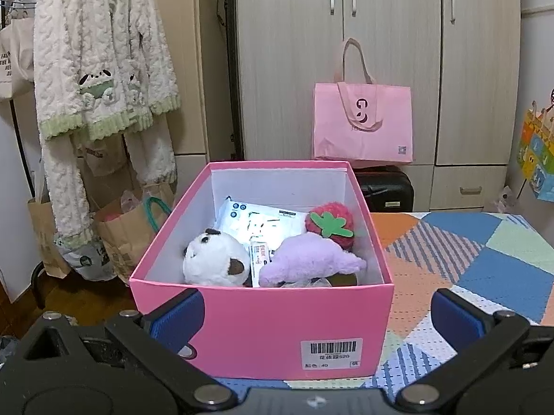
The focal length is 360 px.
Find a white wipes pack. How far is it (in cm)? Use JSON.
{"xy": [258, 222], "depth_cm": 43.6}
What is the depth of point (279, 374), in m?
0.28
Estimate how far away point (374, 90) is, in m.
1.06
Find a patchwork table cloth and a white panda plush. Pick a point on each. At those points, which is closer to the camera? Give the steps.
Patchwork table cloth: pixel (500, 258), depth ~ 44.9 cm
White panda plush: pixel (215, 260), depth ~ 34.6 cm
Depths: 34.6 < 44.9
Closer to the camera: white panda plush
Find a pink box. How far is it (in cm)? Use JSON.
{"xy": [263, 324], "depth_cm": 25.1}
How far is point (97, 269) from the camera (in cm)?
112.6
